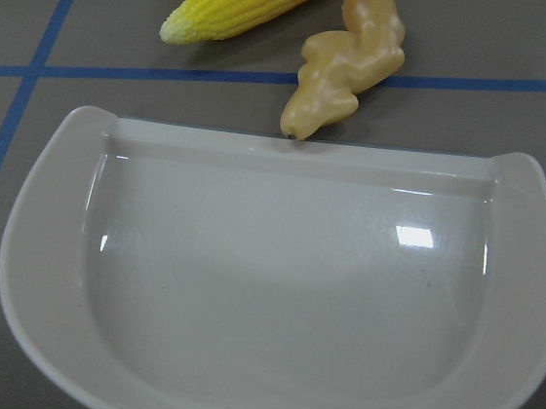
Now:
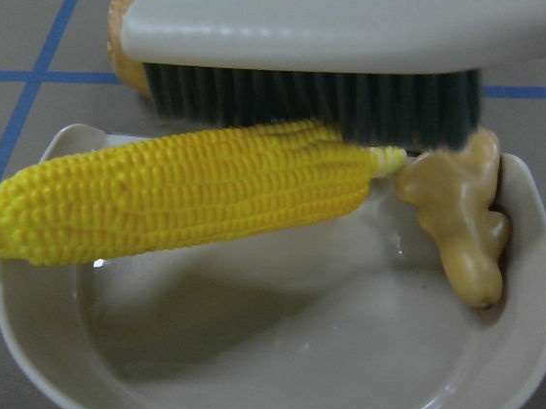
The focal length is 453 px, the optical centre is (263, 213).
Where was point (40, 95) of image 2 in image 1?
[37, 90]
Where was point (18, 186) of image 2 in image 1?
moved
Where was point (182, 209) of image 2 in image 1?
moved
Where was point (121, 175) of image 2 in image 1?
moved
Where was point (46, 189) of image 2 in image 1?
moved
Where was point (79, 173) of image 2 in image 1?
moved
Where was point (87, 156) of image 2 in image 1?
moved
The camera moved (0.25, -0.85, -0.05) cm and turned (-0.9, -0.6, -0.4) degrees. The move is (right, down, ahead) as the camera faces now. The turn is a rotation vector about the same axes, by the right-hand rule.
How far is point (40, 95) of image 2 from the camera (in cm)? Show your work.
Match in image 1: (37, 90)
Lens distortion: small
With the camera's turn undone = (37, 90) rotated by (0.9, 0.6, 0.4) degrees = (43, 81)
Parallax in y = 81 - 95 = -14 px
Pixels from centre = 81 - 213 = -132 px
Depth = (focal length * move down - pixels from centre * move ahead) / parallax = (453 * (-0.85) - (-132) * (-0.05)) / (-14) = (-385.05 - 6.6) / (-14) = -391.65 / (-14) = 28.0 cm
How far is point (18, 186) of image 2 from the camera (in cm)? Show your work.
Match in image 1: it moved, so can't triangulate
Estimated depth ≈ 15.2 cm
